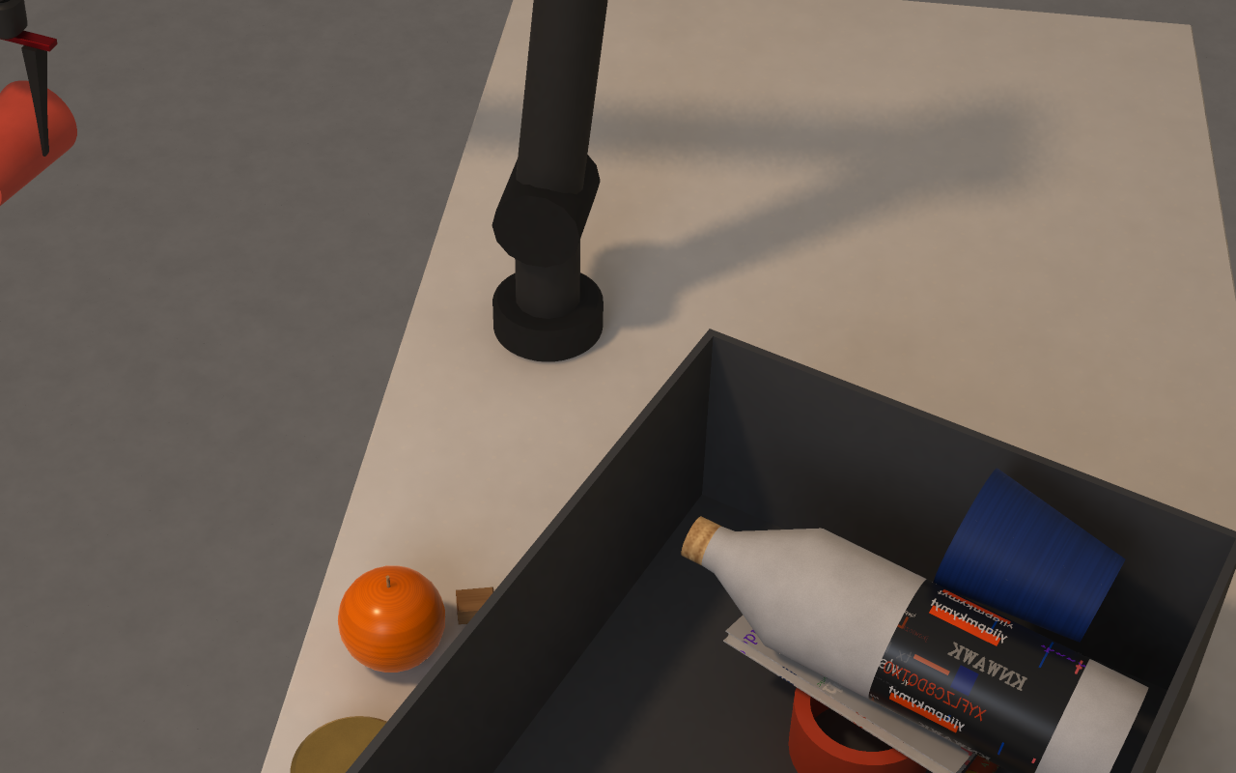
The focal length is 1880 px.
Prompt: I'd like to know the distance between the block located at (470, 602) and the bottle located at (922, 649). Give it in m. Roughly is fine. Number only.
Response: 0.4

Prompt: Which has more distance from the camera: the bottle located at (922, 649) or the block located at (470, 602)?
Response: block

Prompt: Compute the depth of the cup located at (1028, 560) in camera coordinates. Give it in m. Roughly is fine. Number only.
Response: 1.2

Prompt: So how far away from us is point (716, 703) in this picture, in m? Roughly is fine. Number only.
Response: 1.3

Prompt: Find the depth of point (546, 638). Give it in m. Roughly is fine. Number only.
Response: 1.3

